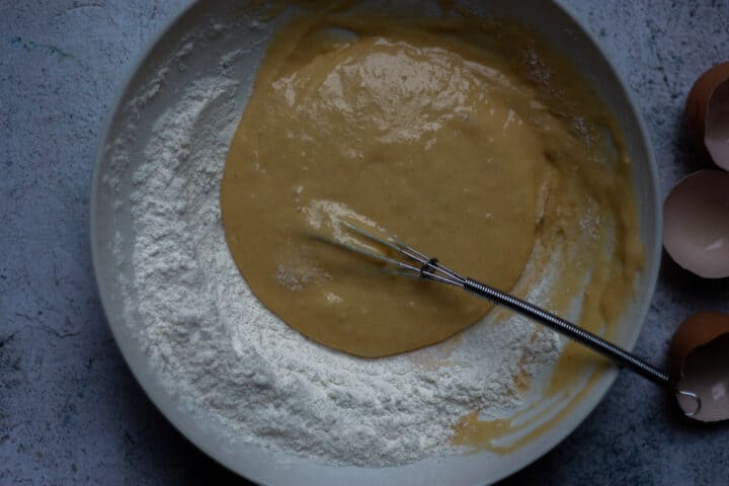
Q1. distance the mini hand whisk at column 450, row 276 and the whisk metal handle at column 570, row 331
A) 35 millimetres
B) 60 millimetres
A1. B

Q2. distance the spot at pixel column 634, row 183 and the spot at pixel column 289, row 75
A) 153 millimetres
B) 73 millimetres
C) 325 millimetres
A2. A

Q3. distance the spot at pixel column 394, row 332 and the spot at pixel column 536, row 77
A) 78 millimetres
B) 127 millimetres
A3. B

